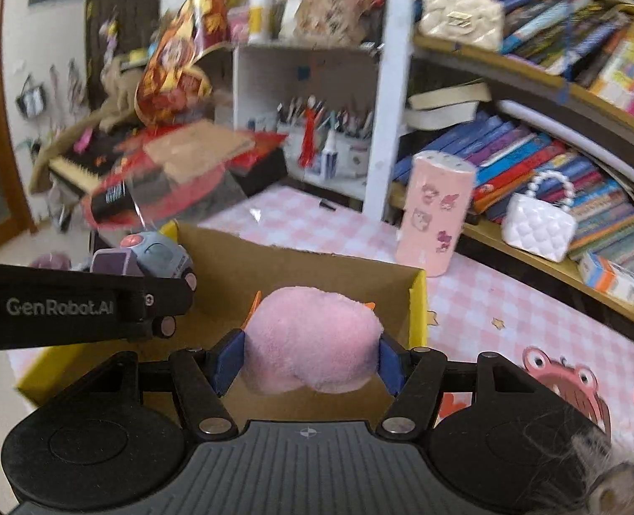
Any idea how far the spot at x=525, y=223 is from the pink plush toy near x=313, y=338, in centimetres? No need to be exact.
About 46 centimeters
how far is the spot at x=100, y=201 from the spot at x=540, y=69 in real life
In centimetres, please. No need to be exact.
About 76 centimeters
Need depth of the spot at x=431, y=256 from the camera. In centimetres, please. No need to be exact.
About 41 centimeters
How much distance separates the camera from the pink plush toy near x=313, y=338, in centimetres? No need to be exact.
About 12 centimeters
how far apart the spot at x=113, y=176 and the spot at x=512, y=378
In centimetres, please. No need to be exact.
About 76 centimeters
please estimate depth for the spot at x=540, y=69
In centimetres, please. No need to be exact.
About 30 centimeters
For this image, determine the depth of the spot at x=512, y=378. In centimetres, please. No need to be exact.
About 7 centimeters
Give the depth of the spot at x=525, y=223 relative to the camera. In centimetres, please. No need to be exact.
About 42 centimeters
